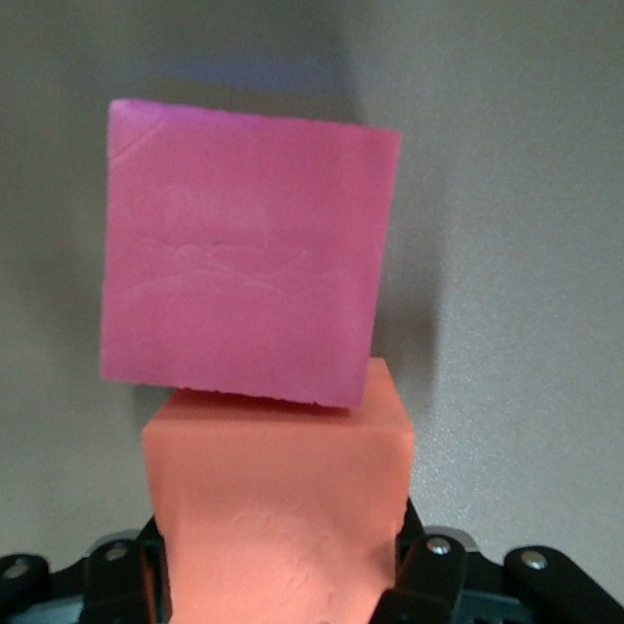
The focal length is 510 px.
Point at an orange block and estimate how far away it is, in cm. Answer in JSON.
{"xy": [278, 496], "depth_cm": 11.0}
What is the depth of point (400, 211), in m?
0.162
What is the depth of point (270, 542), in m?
0.112
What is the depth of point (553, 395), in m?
0.171
